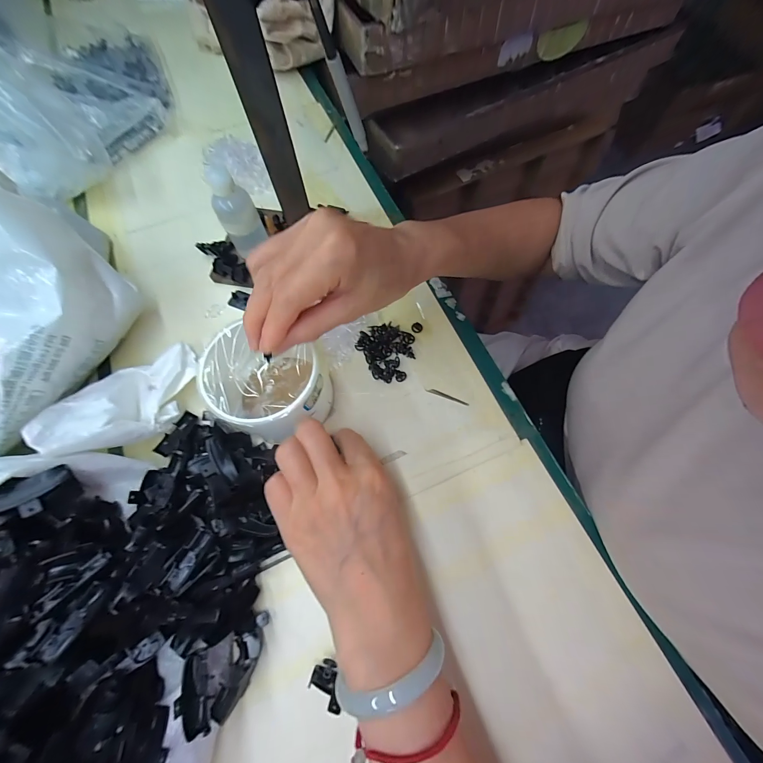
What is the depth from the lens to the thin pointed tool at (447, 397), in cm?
29.3
